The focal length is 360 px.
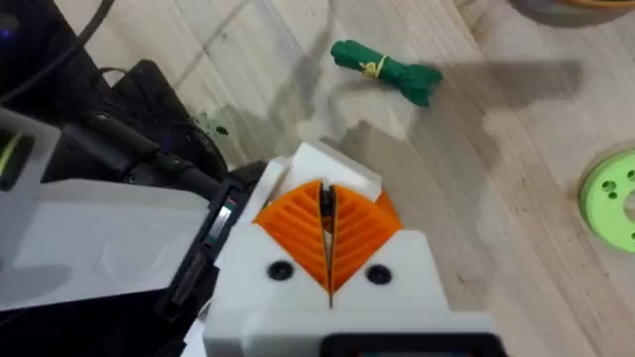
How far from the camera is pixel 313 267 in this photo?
0.13 m

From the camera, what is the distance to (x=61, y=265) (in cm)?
16.7

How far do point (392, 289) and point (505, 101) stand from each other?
0.27 metres

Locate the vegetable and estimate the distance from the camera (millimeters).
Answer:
(386,69), 325 millimeters

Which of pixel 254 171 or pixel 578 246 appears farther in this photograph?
pixel 578 246

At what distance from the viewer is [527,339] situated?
370 mm

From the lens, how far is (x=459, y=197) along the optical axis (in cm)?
35.5

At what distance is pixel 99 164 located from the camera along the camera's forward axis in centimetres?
22.4

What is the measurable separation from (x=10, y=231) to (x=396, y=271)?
0.492 ft

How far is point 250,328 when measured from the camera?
9.8 cm

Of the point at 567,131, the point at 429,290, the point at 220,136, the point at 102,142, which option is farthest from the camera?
the point at 220,136

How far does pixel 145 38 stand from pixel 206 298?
12.34 inches

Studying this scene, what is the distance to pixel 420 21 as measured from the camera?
32.8cm

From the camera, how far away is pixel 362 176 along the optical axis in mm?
215

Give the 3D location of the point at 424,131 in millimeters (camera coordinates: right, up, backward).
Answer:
(98, 40, -349)

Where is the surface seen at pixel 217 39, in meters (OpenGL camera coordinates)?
(-0.110, 0.142, -0.384)

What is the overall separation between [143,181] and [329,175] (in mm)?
120

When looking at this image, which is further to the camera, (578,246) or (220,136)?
(220,136)
